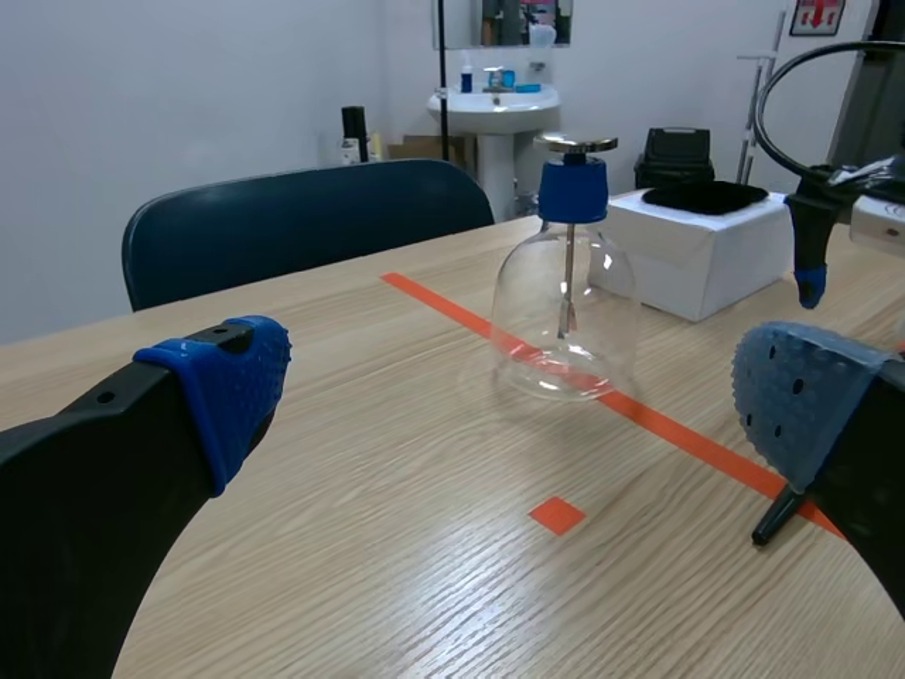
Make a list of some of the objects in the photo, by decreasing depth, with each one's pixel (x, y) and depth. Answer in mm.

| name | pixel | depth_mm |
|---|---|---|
| cardboard box | [424, 147] | 2607 |
| blue bottle | [467, 77] | 2454 |
| silver metal stand | [767, 61] | 2297 |
| white pedestal sink | [495, 118] | 2288 |
| dark blue chair | [194, 242] | 539 |
| white box | [690, 266] | 437 |
| clear glass jar | [566, 311] | 328 |

